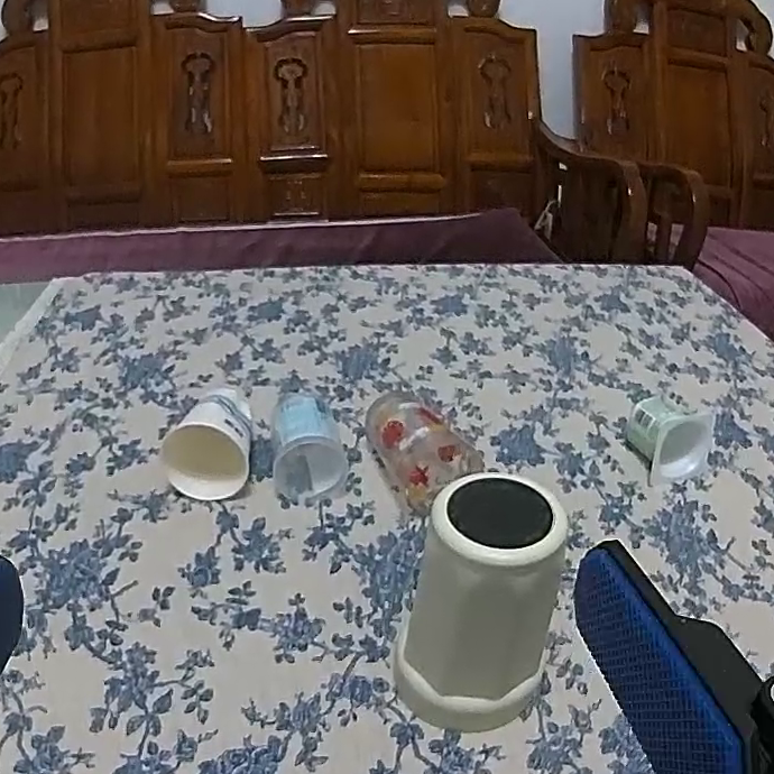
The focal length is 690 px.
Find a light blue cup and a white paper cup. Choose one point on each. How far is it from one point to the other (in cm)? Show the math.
Light blue cup: pixel (309, 447), depth ≈ 52.3 cm
White paper cup: pixel (208, 458), depth ≈ 53.2 cm
Gap across the image ≈ 7.9 cm
Depth gap = 53.2 − 52.3 = 0.9 cm
Distance = √(gap across the image² + depth gap²) = √(7.9² + 0.9²) = 8.0 cm
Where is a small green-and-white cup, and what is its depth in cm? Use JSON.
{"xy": [673, 433], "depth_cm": 51.7}
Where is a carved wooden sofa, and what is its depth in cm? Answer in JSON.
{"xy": [258, 125], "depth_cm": 155.4}
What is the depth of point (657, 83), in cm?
147.6
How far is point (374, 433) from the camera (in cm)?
56.6
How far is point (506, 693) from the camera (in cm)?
33.6
